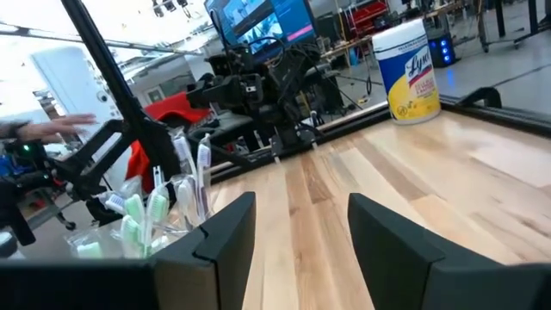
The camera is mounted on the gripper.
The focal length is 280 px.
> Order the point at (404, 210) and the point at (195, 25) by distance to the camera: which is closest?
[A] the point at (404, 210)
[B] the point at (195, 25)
[A] the point at (404, 210)
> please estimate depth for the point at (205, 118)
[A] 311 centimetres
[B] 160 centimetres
[B] 160 centimetres
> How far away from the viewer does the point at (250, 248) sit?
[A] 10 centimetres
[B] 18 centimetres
[A] 10 centimetres
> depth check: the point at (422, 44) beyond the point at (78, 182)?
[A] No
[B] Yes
[A] No
